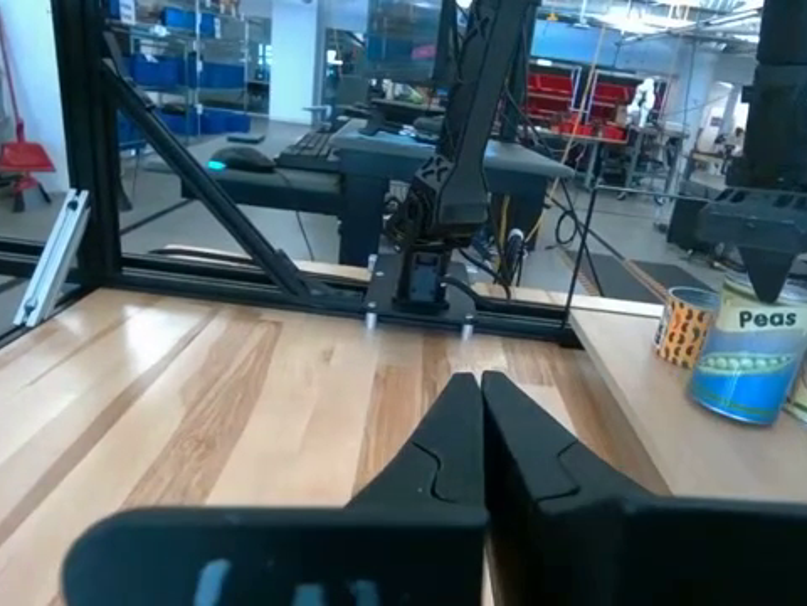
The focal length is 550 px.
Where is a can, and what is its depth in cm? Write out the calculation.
Position in the image: (764, 330)
Opposite edges: (732, 416), (771, 303)
Size in the image = sqrt((771 - 732)^2 + (416 - 303)^2) = 120 px
Physical size: about 9.1 cm
Distance = focal length * physical size / size in the image = 550 * 9.1 / 120 = 41.7 cm
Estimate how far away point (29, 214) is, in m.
3.31
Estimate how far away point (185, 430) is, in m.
0.40
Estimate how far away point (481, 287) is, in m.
0.71
